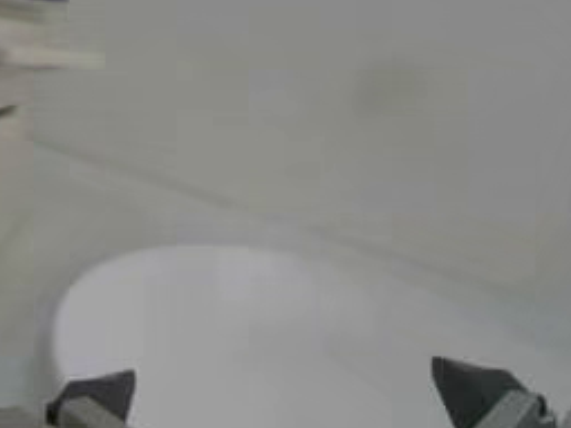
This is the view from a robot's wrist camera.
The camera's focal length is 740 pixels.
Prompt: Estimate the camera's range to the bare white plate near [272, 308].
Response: 17.3 inches

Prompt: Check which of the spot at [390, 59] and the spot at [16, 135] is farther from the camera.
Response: the spot at [390, 59]

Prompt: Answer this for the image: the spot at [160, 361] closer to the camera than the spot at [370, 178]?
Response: yep

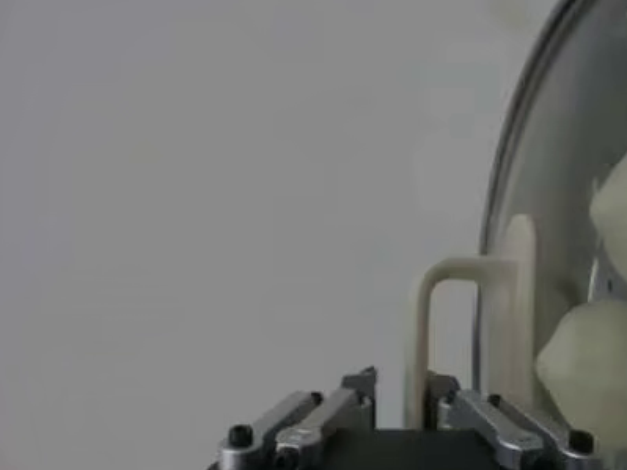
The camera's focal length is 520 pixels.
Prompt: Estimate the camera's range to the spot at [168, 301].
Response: 20.4 inches

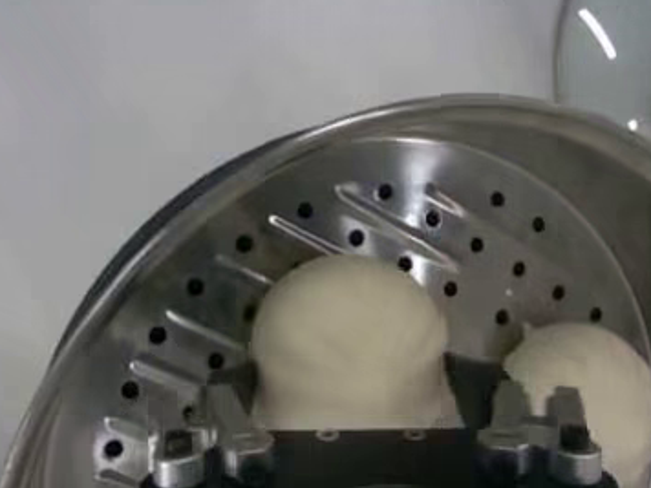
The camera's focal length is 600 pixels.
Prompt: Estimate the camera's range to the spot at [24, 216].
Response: 13.7 inches

